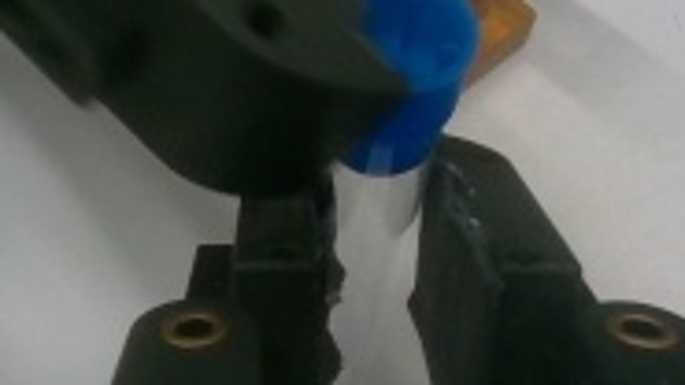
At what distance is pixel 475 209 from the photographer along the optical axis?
3.47 inches

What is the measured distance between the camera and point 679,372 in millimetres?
67

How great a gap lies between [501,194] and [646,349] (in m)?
0.03

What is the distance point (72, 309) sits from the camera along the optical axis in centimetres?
21.0

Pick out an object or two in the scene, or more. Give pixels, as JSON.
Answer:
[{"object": "blue cap", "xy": [409, 68]}]

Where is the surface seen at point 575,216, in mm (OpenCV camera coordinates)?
(69, 7, 244)

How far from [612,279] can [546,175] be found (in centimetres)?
3.7

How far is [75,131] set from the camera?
0.24 metres

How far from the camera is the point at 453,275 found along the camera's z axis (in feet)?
0.29

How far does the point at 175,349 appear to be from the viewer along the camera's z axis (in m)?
0.07

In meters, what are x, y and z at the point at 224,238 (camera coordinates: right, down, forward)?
(-0.034, 0.013, 0.227)

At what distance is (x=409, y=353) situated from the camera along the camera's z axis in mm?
214

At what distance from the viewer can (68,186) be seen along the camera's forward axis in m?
0.23

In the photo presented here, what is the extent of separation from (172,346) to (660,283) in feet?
0.64
